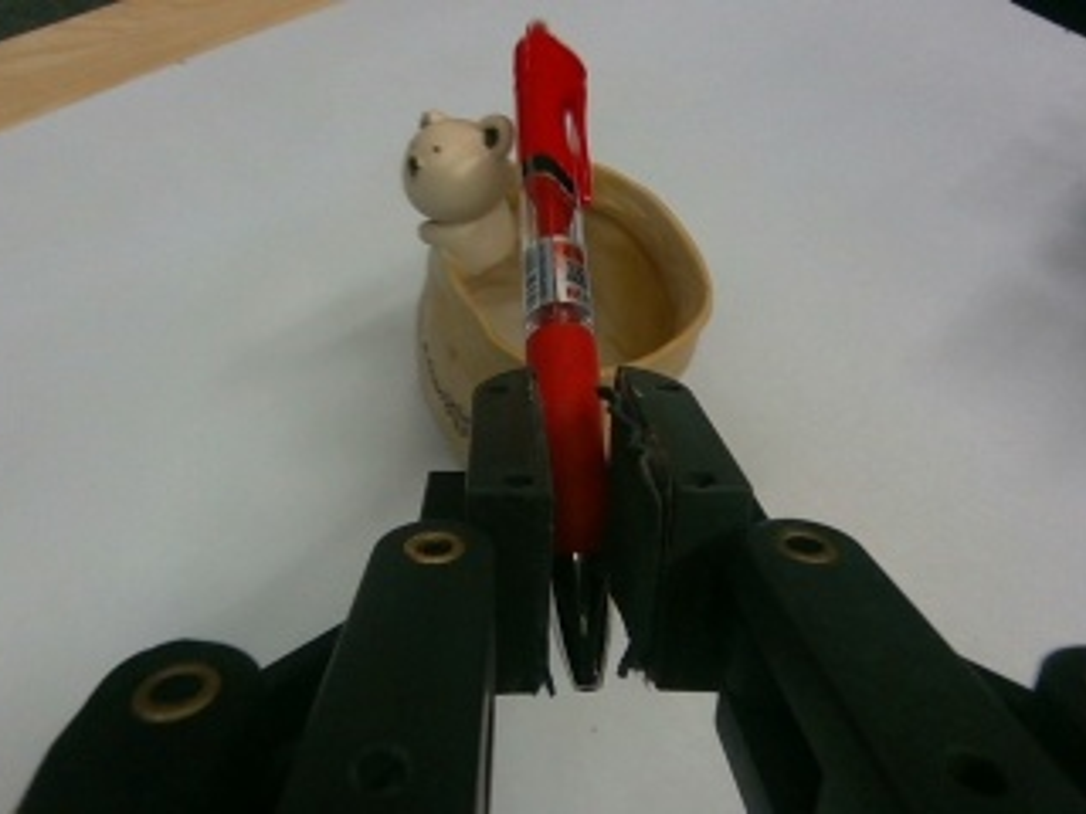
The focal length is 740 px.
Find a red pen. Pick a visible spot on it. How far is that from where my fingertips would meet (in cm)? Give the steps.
Where the fingertips would meet: pixel (572, 449), depth ≈ 11.2 cm
Red pen: pixel (561, 361), depth ≈ 11.3 cm
Forward = object depth - fingertip depth = 11.3 - 11.2 = 0.1 cm
Right of the fingertips ≈ -0.2 cm
Down from the fingertips ≈ -1.4 cm
Straight-line distance = √(forward² + right² + down²) = √(0.1² + (-0.2)² + (-1.4)²) = 1.4 cm
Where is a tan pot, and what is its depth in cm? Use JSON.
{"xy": [646, 266], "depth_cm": 21.4}
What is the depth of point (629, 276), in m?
0.22
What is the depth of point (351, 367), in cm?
25.9
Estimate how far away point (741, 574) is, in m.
0.07
